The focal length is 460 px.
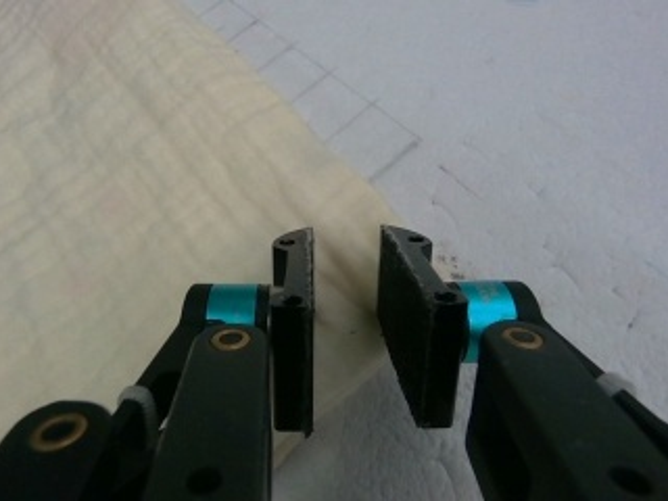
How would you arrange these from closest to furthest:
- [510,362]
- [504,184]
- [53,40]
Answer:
[510,362] → [504,184] → [53,40]

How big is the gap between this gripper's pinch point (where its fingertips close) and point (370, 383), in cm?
2.8

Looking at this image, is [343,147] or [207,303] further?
[343,147]

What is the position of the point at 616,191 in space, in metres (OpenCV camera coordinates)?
(0.073, -0.016, 0.123)

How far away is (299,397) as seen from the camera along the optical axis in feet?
0.249

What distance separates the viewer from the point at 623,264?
0.379ft

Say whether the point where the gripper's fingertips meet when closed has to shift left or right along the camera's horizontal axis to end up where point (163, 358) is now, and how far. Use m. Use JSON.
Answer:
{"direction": "left", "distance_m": 0.027}

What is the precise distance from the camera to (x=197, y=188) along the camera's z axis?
13.6 centimetres

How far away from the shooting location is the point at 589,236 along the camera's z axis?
11.9cm

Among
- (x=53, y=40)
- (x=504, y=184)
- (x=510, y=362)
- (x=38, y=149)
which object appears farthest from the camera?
(x=53, y=40)

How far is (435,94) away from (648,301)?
0.261 ft

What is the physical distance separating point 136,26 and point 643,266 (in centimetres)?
18.4

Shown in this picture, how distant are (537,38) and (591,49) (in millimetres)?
16

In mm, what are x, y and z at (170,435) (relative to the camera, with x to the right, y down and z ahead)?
(-19, 21, 50)

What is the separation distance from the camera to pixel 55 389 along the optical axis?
11.4 cm

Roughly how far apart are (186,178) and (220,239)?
0.025 metres

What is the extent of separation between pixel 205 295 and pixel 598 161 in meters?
0.110

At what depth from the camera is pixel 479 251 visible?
120mm

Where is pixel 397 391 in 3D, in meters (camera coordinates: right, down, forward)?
(0.015, 0.033, 0.107)

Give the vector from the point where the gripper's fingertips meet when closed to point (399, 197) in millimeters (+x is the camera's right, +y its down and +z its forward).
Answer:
(18, -21, 16)

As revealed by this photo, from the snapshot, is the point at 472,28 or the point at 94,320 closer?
the point at 94,320

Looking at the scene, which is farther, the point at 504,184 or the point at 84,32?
the point at 84,32

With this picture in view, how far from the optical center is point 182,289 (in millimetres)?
123

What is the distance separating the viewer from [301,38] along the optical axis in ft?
0.516

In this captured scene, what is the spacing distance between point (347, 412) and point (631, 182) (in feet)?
0.310

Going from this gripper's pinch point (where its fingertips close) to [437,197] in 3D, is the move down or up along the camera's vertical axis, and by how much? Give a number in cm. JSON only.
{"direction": "up", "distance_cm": 2.1}

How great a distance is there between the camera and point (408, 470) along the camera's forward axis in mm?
101
